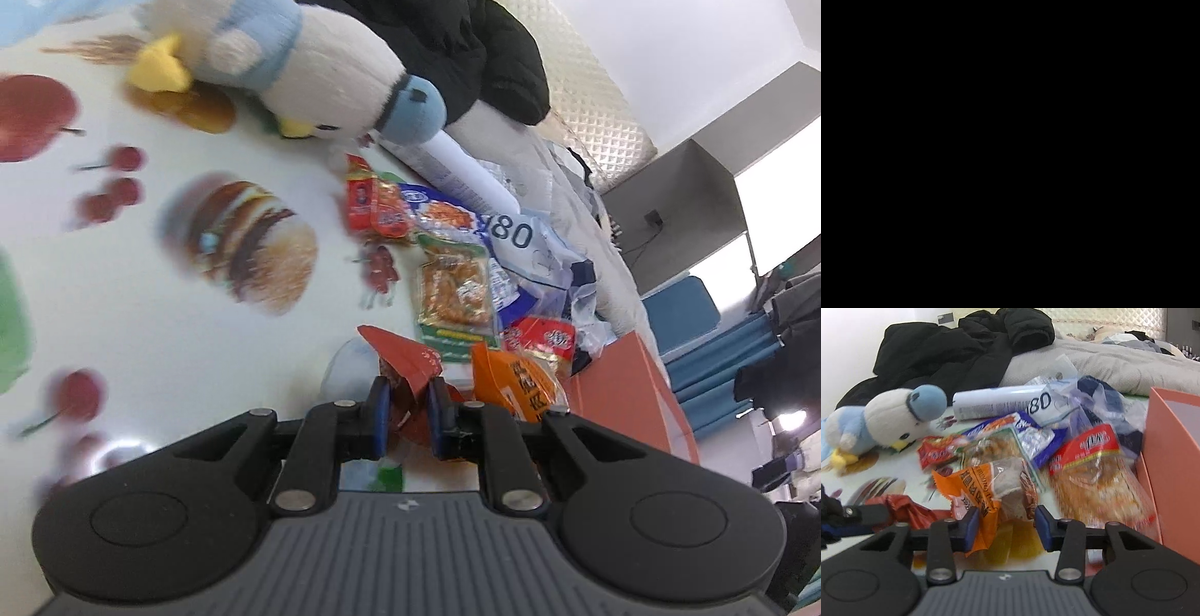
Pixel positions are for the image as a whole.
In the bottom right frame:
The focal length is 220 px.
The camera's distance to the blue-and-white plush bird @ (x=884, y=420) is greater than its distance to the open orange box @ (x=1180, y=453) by eighteen centimetres.
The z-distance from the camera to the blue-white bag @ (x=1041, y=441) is thirty-one centimetres.
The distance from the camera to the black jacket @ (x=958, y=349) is fifty-two centimetres.
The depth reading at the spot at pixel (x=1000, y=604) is five centimetres.
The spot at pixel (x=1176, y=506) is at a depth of fourteen centimetres.
